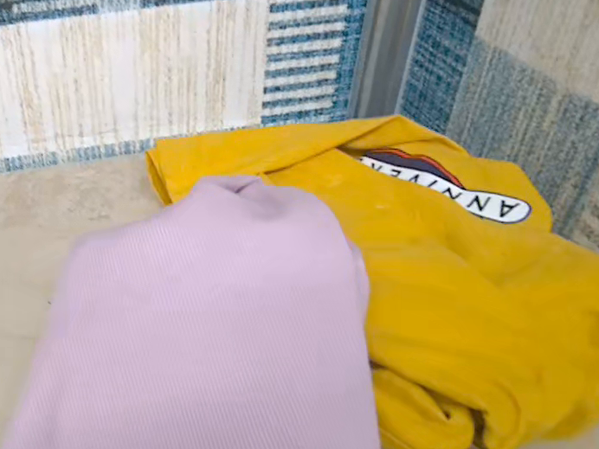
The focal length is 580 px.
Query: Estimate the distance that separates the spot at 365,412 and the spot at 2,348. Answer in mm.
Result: Approximately 208 mm.
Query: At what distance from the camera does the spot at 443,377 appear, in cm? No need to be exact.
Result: 27 cm or so.
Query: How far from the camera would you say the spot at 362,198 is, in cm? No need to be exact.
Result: Around 40 cm.
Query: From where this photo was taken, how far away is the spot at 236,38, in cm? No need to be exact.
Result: I'd estimate 52 cm.
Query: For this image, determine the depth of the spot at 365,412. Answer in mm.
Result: 239 mm.
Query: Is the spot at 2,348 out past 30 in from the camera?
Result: No.
